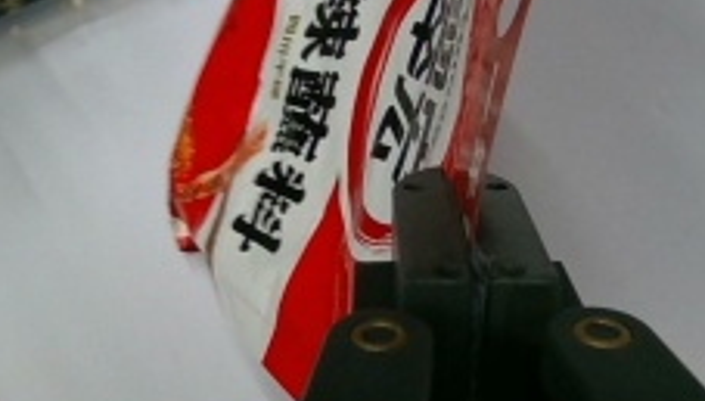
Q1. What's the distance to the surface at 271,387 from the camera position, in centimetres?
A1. 25.0

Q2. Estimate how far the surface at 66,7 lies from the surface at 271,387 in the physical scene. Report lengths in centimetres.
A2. 19.3

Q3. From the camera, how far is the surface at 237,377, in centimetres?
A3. 25.5

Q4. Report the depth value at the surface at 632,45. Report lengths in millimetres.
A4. 228

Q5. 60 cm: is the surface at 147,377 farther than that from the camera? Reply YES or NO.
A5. NO

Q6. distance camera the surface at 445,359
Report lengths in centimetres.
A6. 8.1

